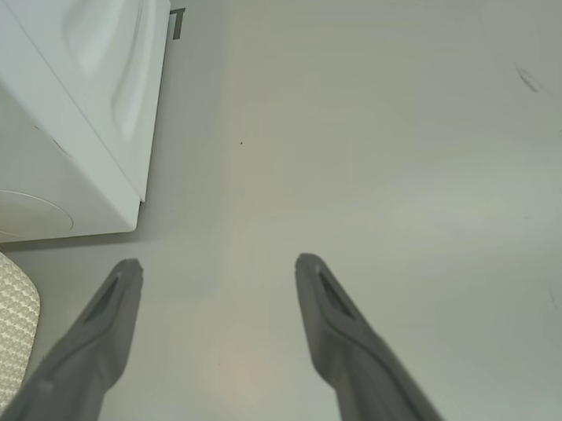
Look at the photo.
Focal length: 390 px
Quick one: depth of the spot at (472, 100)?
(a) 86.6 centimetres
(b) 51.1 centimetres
b
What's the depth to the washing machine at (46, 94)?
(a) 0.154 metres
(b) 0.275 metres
b
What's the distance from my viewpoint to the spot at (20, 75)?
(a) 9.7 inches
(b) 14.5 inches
a
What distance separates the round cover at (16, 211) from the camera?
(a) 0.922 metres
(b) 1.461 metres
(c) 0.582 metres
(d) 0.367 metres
d
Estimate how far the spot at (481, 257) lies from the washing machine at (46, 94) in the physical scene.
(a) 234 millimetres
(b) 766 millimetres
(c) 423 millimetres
c
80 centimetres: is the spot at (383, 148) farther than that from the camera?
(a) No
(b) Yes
a
